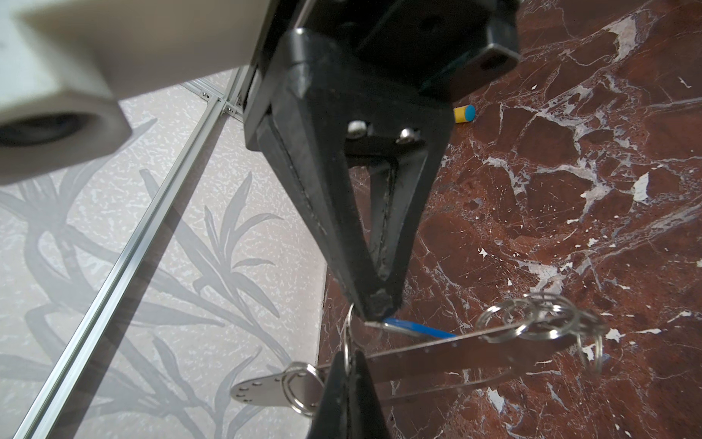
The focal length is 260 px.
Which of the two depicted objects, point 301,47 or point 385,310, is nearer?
point 301,47

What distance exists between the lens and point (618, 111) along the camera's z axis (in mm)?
281

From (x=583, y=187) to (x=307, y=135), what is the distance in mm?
341

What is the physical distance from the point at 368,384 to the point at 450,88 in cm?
9.4

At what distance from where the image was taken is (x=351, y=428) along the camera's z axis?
0.063 m

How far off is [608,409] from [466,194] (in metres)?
0.268

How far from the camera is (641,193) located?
24.3 cm

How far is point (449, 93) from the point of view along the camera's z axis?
92 millimetres

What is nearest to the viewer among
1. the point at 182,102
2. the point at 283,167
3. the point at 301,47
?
the point at 301,47

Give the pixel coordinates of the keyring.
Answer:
[461, 354]

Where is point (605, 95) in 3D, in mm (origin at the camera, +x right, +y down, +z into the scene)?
(296, -135, 297)

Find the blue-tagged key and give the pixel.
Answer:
(418, 330)

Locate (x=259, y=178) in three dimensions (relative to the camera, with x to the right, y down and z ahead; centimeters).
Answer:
(-25.2, -10.6, 70.6)

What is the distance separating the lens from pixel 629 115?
27.3 centimetres

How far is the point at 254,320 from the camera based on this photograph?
550mm

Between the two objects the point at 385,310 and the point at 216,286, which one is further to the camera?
the point at 216,286

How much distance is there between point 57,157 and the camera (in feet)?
0.214

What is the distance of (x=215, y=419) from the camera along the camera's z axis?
1.459 feet
